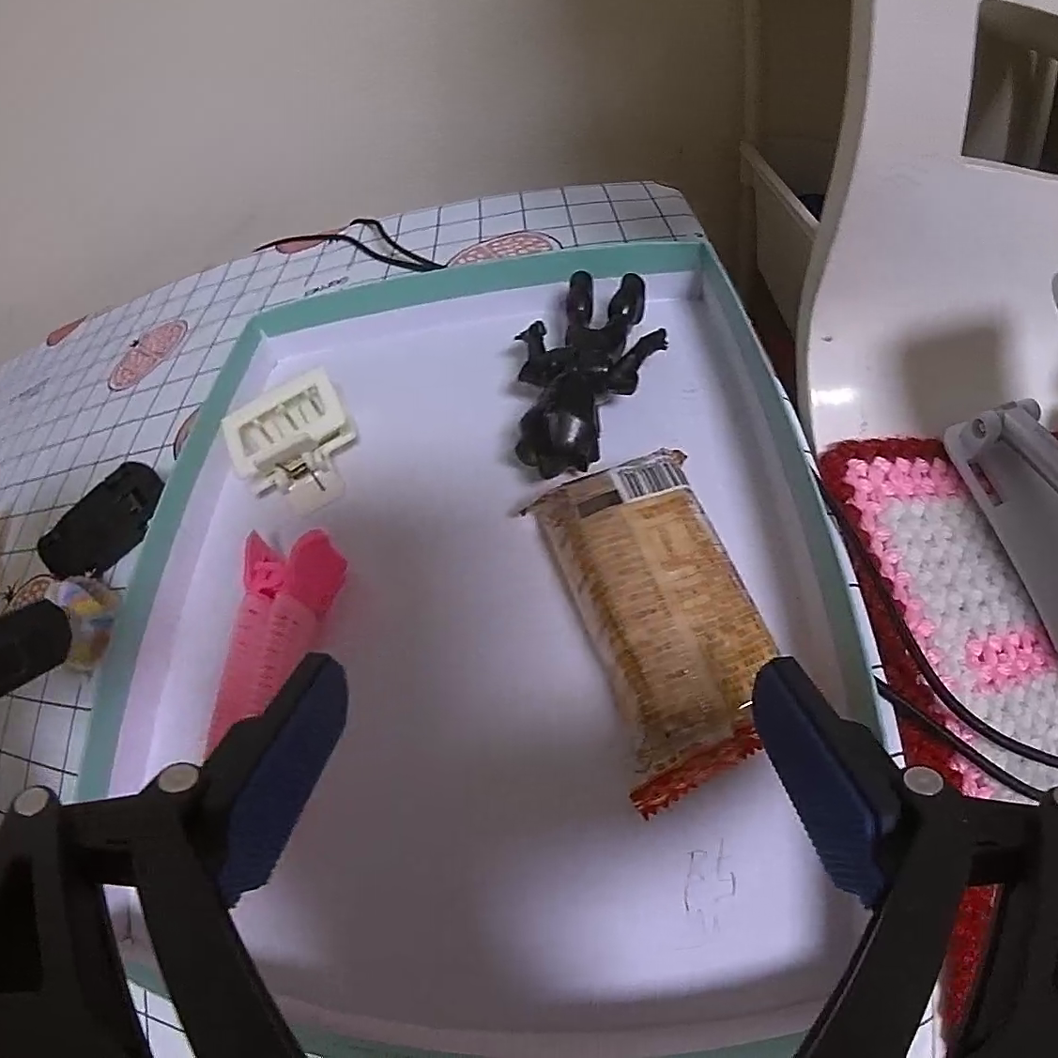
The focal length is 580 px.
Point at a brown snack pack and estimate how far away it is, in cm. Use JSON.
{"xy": [682, 640], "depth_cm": 13.9}
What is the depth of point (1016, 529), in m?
0.173
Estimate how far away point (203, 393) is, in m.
0.281
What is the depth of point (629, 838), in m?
0.132
